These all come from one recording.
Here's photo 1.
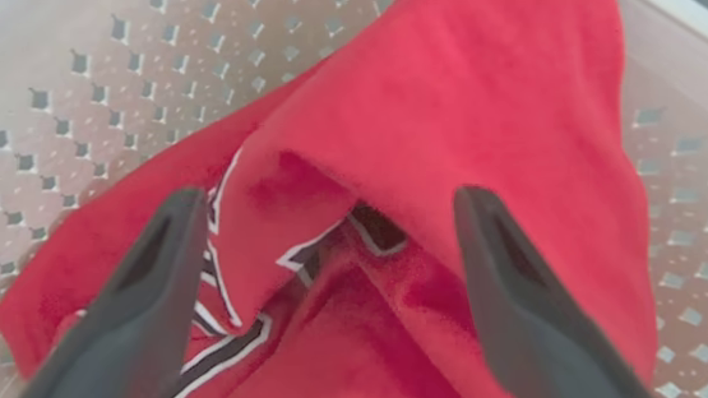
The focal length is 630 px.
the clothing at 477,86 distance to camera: 12.2 centimeters
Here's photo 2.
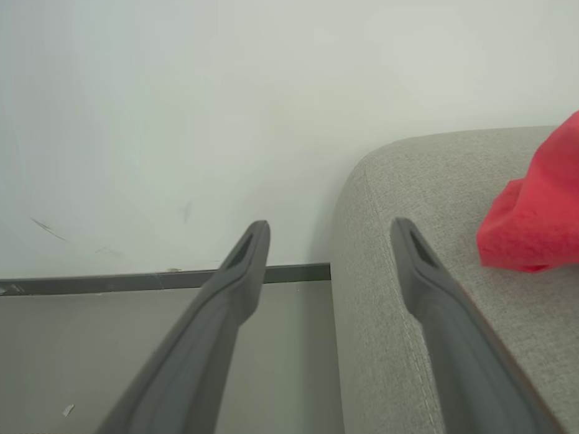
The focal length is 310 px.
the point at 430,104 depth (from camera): 37.9 centimeters
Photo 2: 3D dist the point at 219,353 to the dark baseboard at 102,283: 69.4 centimeters
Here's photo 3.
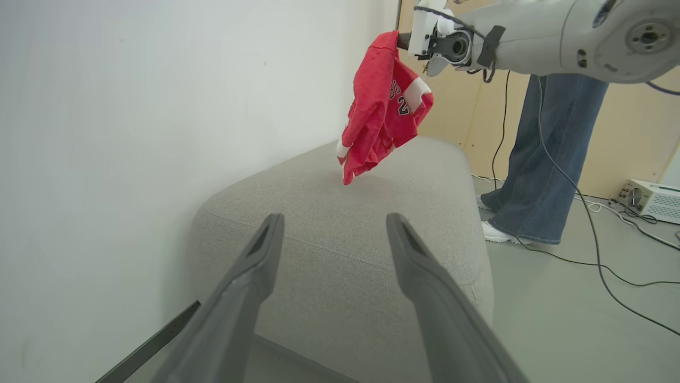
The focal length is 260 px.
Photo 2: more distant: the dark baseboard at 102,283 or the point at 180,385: The dark baseboard at 102,283
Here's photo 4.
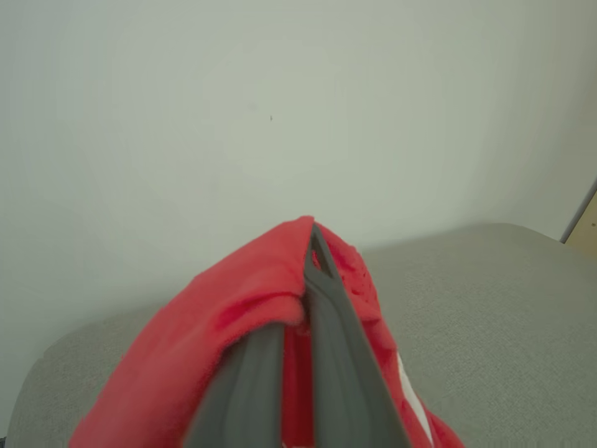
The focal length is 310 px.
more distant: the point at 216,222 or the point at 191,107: The point at 216,222
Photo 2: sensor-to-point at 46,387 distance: 51.9 centimeters
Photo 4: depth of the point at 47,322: 43.0 centimeters
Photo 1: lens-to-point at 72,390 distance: 6.9 centimeters
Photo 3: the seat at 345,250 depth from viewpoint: 39.6 centimeters
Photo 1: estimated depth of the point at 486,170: 12.1 centimeters
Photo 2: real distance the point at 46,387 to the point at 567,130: 72.9 centimeters
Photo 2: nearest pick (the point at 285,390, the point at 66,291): The point at 285,390
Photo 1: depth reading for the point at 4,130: 15.1 centimeters
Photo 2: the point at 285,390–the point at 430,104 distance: 46.0 centimeters
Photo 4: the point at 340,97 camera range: 37.9 centimeters
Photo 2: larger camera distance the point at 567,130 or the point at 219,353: The point at 567,130
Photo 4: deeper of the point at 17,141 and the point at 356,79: The point at 356,79
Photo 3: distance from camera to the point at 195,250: 48.5 centimeters
